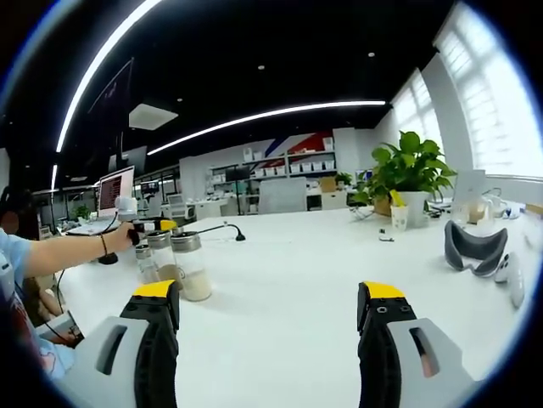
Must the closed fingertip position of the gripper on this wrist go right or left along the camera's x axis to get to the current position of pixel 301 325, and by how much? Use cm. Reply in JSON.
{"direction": "right", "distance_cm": 3.2}

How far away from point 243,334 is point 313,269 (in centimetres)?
22.4

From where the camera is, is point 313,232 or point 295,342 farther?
point 313,232

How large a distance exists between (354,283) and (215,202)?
3.722m

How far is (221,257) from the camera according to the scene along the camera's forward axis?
0.499 meters

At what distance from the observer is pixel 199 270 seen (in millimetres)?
279

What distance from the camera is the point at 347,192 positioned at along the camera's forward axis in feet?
9.174

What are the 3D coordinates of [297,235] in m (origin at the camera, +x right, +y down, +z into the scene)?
(0.103, 0.118, 0.654)

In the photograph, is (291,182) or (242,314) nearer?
(242,314)

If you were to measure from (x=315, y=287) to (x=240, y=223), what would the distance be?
73.6 cm

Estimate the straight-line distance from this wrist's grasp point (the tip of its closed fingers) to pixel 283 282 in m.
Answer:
0.227

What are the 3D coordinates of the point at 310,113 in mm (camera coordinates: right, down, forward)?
(1096, -2385, 4254)

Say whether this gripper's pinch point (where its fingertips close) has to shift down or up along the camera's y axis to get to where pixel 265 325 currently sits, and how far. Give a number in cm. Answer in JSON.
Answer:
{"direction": "down", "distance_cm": 11.5}

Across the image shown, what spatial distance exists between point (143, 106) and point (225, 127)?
2.769 metres

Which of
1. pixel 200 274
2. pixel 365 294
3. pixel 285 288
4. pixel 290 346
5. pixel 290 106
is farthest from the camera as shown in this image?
pixel 290 106

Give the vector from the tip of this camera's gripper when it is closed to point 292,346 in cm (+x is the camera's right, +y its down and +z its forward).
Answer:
(1.6, 11.6, 3.6)

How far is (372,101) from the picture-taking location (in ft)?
9.303

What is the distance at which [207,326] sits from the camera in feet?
0.673

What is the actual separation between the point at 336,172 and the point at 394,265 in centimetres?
496.4

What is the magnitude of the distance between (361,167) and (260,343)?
211.70 inches

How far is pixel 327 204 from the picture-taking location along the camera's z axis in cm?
290.3

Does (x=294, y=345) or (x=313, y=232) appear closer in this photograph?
(x=294, y=345)

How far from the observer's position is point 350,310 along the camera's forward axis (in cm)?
20.9

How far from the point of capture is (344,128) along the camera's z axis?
15.687 feet

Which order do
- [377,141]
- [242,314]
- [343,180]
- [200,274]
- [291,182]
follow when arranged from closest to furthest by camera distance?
[242,314] < [200,274] < [291,182] < [343,180] < [377,141]

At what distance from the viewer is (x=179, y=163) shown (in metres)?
5.385

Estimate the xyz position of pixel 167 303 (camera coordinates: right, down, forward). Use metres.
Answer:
(-0.059, 0.058, 0.080)
